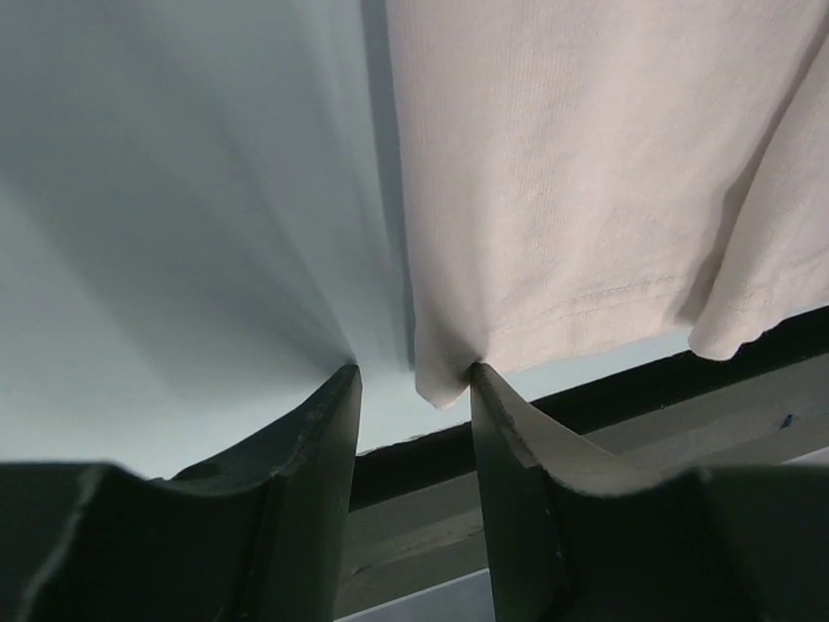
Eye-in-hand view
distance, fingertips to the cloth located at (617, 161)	7.8 cm
